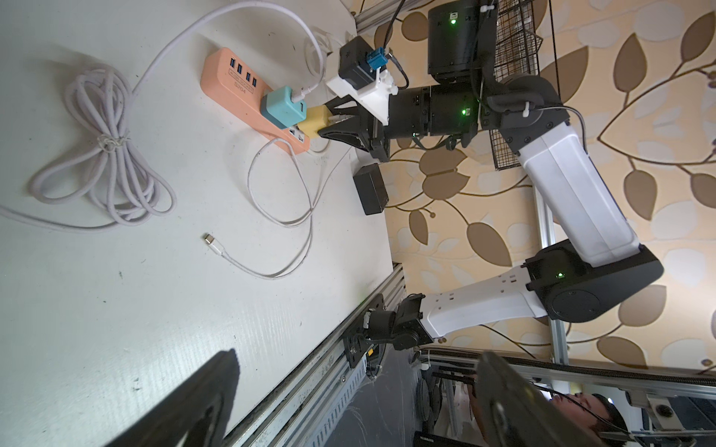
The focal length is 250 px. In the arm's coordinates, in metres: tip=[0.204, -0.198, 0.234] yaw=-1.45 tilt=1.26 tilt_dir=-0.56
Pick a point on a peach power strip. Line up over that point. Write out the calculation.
Peach power strip: pixel (232, 84)
Spot straight below the gripper: (101, 345)
Error right in the image: about 0.031 m
Error up in the image: about 0.255 m
Image right, in the arm's axes = (cos(yaw), sin(yaw)) = (cos(-1.45), sin(-1.45)) = (0.121, -0.993)
Image up, in the arm's axes = (-sin(yaw), cos(yaw)) = (0.993, 0.121)
Move = error right * image right + error up * image up = 0.031 * (0.121, -0.993) + 0.255 * (0.993, 0.121) = (0.257, 0.000) m
Goal = tip + move = (0.204, -0.198) + (0.257, 0.000) = (0.461, -0.198) m
Length of the move = sqrt(0.257^2 + 0.000^2) = 0.257 m
Lined up already (within 0.02 m)? 0.257 >= 0.02, so no
